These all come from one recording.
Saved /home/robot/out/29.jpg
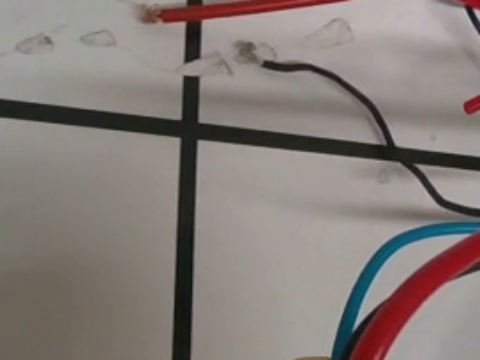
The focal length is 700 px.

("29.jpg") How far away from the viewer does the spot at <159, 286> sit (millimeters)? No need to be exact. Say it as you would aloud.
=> one hundred forty-five millimetres
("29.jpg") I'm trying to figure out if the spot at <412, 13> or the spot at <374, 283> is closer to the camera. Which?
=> the spot at <374, 283>
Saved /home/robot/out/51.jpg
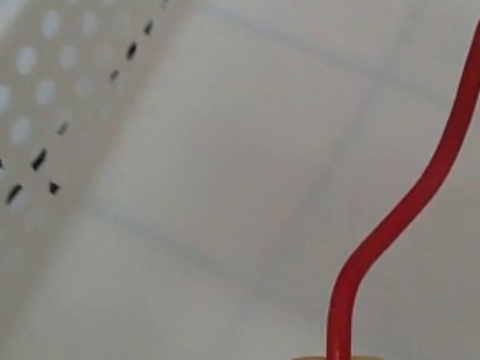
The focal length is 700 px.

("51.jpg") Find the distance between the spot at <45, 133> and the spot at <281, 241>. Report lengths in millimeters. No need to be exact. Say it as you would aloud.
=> eighty-six millimetres
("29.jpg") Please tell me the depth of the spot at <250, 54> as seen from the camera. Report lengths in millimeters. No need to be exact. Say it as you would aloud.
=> one hundred sixty-five millimetres
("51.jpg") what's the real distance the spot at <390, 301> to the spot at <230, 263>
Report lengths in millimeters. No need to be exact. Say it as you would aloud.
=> fifty-five millimetres
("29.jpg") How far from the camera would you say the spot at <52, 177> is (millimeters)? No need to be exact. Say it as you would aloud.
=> one hundred forty-four millimetres
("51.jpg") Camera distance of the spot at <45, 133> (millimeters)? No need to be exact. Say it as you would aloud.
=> two hundred thirty-five millimetres
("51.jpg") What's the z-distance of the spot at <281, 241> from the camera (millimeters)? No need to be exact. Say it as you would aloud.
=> two hundred forty-two millimetres
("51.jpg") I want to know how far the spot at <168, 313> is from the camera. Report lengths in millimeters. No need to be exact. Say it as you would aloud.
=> two hundred thirty-four millimetres
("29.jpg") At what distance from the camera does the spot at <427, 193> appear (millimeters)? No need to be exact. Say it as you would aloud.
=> one hundred seventy millimetres
